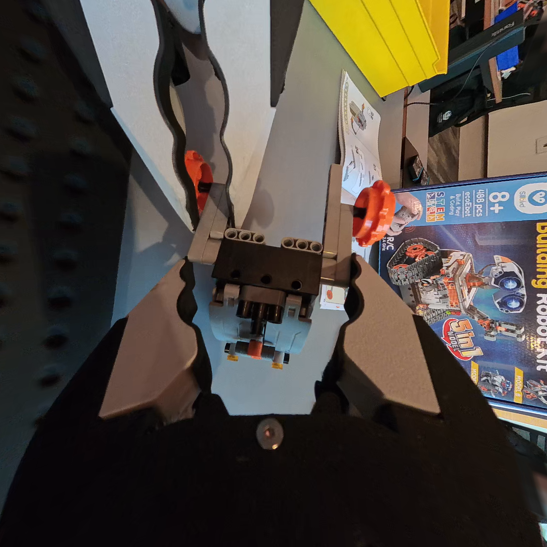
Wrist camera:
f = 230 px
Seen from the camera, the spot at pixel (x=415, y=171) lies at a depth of 538 mm.
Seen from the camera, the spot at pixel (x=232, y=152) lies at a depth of 108 mm.
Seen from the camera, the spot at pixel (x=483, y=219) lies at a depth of 336 mm.
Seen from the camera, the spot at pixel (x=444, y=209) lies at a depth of 357 mm.
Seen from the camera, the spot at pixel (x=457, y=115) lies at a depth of 2037 mm.
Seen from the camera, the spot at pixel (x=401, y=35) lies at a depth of 323 mm.
